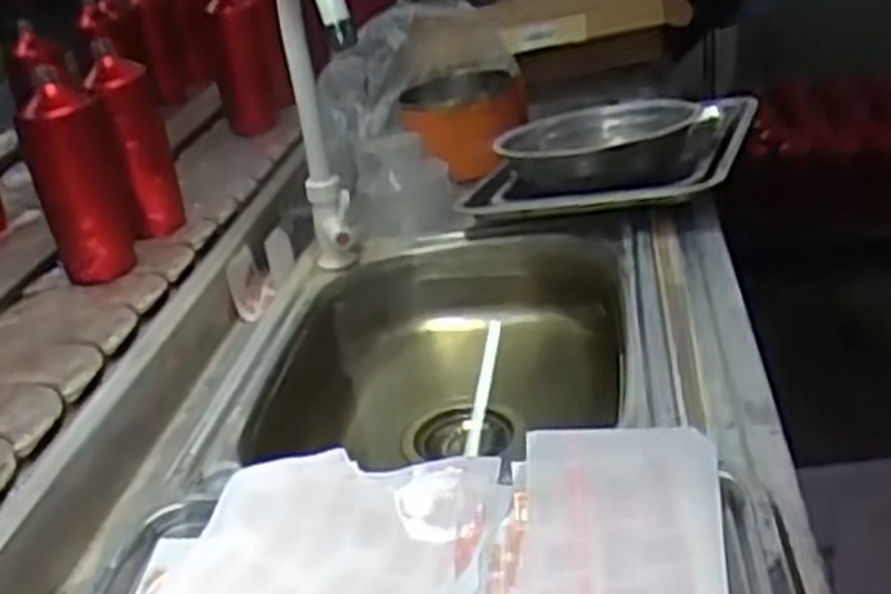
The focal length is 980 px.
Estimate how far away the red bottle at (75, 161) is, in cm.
98.9
